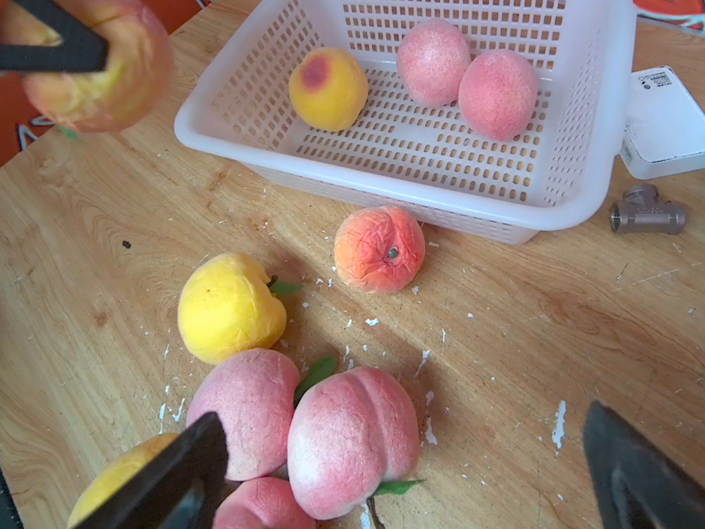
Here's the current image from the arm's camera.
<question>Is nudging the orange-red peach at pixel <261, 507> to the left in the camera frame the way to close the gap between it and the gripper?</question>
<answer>No.</answer>
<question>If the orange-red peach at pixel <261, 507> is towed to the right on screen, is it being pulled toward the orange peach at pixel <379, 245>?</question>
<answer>Yes.</answer>
